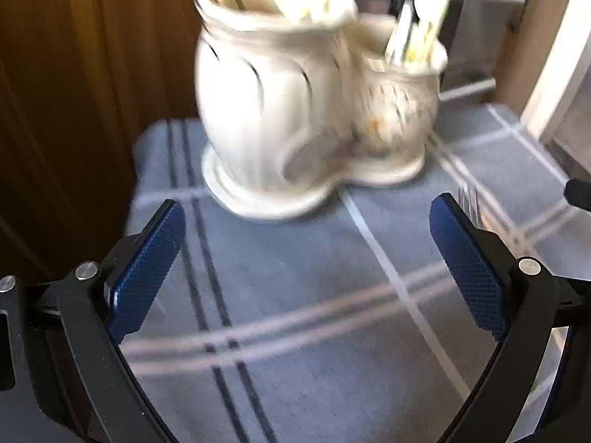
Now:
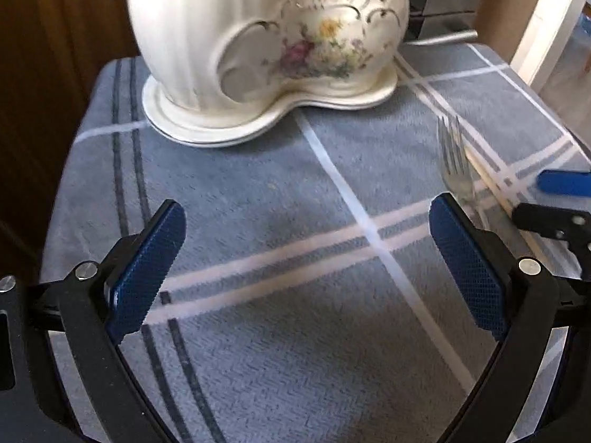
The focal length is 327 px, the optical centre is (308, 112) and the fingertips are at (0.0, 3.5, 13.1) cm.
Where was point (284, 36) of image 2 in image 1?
[338, 135]
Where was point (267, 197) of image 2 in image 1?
[316, 260]
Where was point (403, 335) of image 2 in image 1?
[424, 369]
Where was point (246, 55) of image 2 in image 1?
[306, 152]
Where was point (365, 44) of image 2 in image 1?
[403, 138]
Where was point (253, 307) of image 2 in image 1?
[306, 350]
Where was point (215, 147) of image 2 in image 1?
[272, 219]
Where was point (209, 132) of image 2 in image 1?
[267, 206]
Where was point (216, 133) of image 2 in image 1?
[273, 206]
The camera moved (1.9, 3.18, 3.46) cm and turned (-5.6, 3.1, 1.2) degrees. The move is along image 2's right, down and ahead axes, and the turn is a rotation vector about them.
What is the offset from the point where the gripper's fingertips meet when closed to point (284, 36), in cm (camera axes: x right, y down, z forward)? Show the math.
Same point in image 1: (338, 135)
Lens distortion: small
Corrected for the turn = (338, 135) rotated by (5.6, -3.1, -1.2) degrees = (320, 103)
Parallax in y = 103 − 36 = 67 px
Pixels from centre = 103 − 112 = -9 px
Depth = (focal length × move down − pixels from centre × move ahead) / parallax = (327 × 3.18 − (-9) × 3.46) / 67 = (1039.86 − (-31.14)) / 67 = 1071 / 67 = 16.0 cm
Right of the camera = (x − centre x) × depth / focal length = (284 − 308) × 16.0 / 327 = -1.2 cm
Down from the camera = (y − centre y) × depth / focal length = (36 − 112) × 16.0 / 327 = -3.7 cm
From the fingertips = (right, down, depth) − fingertips = (-1.2, -3.7, 16.0) − (0.0, 3.5, 13.1) = (-1.2, -7.2, 2.9) cm
Would closing now pinch that exact spot? no
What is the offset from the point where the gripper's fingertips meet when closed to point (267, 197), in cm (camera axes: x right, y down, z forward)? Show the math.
Same point in image 1: (316, 260)
Lens distortion: too large to triangulate
Depth by eye ≈ 18.1 cm
Right of the camera ≈ -2.4 cm
Down from the camera ≈ 4.8 cm
From the fingertips = (right, down, depth) − fingertips = (-2.4, 4.8, 18.1) − (0.0, 3.5, 13.1) = (-2.4, 1.3, 5.0) cm
Would closing now pinch that exact spot? no
